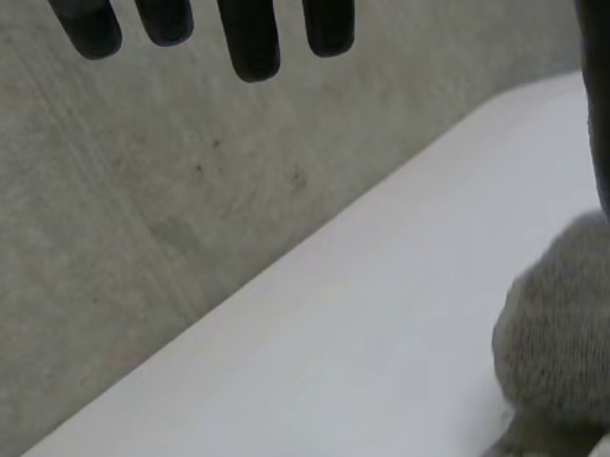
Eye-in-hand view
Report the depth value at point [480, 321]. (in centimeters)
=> 38.9 centimetres
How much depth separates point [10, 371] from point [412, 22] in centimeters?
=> 29.2 centimetres
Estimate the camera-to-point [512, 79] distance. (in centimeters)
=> 101.3 centimetres
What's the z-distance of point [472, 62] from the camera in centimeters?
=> 95.7 centimetres
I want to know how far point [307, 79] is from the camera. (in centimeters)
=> 78.0 centimetres
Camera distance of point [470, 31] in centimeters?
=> 95.6 centimetres
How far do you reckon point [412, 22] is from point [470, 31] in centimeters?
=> 13.6 centimetres
